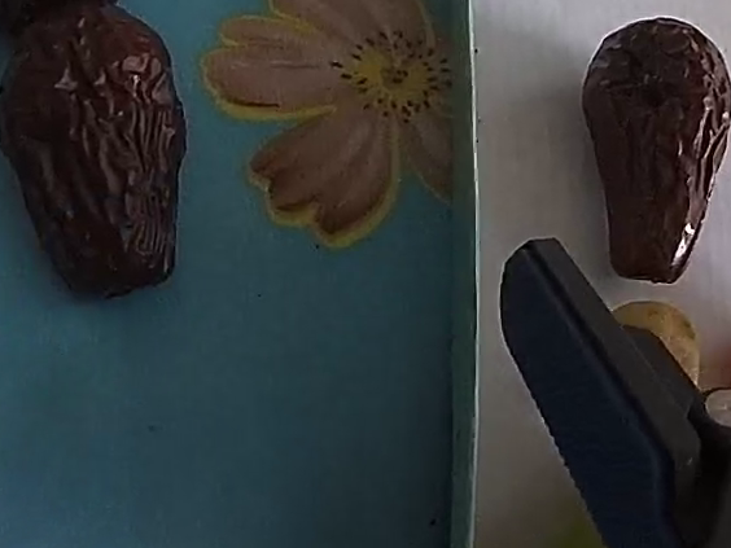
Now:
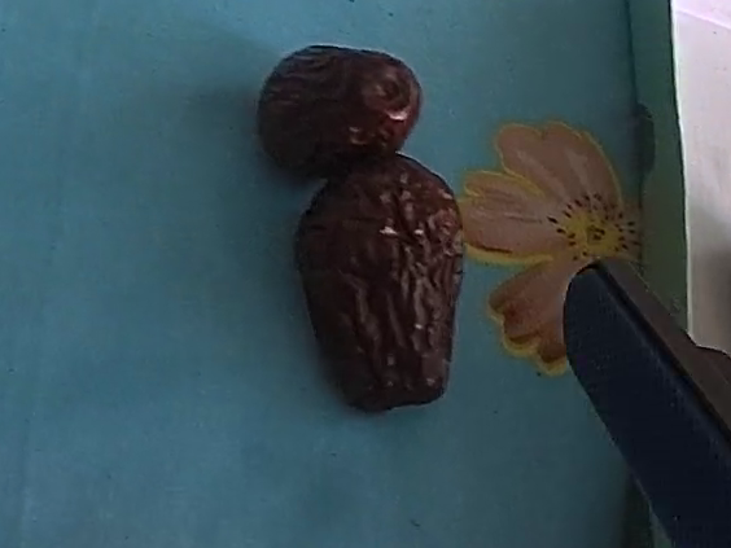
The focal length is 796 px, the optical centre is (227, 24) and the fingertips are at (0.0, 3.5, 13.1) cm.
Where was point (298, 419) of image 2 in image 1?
[15, 309]
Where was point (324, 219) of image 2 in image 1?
[7, 80]
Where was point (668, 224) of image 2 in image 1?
[461, 50]
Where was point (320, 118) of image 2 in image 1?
out of view
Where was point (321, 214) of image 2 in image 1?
[7, 76]
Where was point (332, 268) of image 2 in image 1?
[13, 133]
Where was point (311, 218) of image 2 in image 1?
[3, 82]
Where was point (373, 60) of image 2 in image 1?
out of view
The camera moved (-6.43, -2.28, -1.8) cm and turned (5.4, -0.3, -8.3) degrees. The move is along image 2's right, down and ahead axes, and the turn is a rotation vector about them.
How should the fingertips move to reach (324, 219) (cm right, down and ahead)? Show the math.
In image 1: (7, 80)
Lens distortion: small
With the camera's turn undone = (7, 80) rotated by (-5.4, 0.3, 8.3) degrees = (-2, 123)
Disparity in x = -2 - 324 = -326 px
Pixels from centre = -2 - 227 = -229 px
Depth = (focal length * move right - pixels from centre * move ahead) / disparity = (796 * (-6.43) - (-229) * (-1.8)) / (-326) = (-5118.28 - 412.2) / (-326) = -5530.48 / (-326) = 17.0 cm
Right of the camera = (x - centre x) * depth / focal length = (324 - 227) * 17.0 / 796 = 2.1 cm
Down from the camera = (y - centre y) * depth / focal length = (219 - 24) * 17.0 / 796 = 4.2 cm
Offset = (right, down, depth) - fingertips = (2.1, 4.2, 17.0) - (0.0, 3.5, 13.1) = (2.1, 0.7, 3.9) cm
Is that point where the fingertips would close? no
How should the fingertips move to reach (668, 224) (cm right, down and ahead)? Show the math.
In image 1: (461, 50)
Lens distortion: too large to triangulate
Depth: about 17.3 cm
Right of the camera: about 11.0 cm
Down from the camera: about 5.0 cm
Offset = (right, down, depth) - fingertips = (11.0, 5.0, 17.3) - (0.0, 3.5, 13.1) = (11.0, 1.5, 4.2) cm
Is that point where the fingertips would close? no
